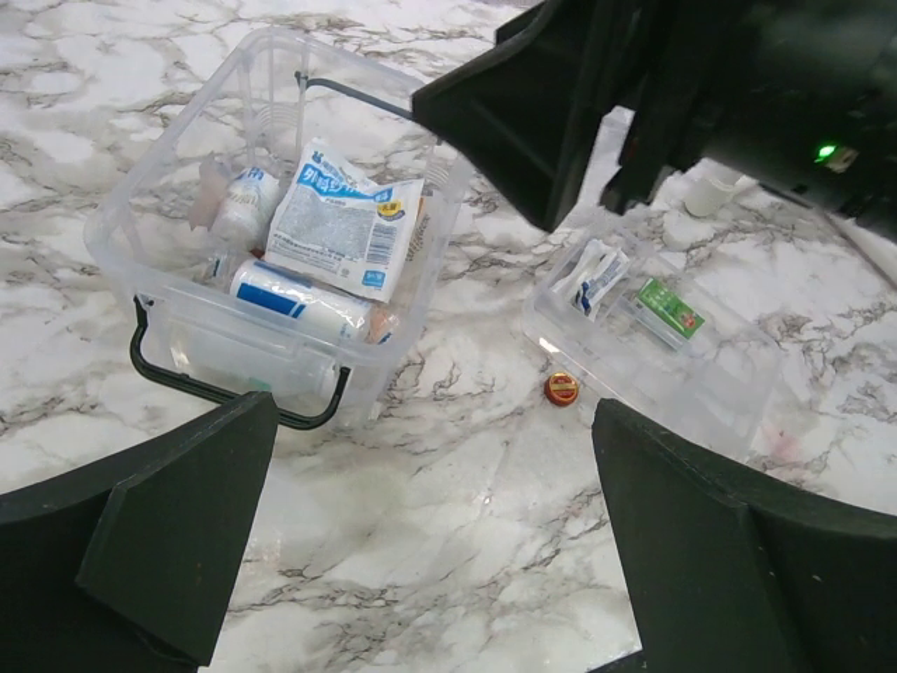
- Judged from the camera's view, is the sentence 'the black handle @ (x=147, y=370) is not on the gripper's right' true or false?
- True.
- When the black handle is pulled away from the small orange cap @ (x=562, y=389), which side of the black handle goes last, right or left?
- Right.
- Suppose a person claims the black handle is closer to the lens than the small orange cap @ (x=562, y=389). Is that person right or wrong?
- Right.
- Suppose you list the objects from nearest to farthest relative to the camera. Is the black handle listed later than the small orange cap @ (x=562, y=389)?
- No.
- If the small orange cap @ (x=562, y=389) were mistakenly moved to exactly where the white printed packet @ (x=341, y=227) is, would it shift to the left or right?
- Left.
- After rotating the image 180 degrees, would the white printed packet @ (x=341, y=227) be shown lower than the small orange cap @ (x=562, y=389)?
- Yes.
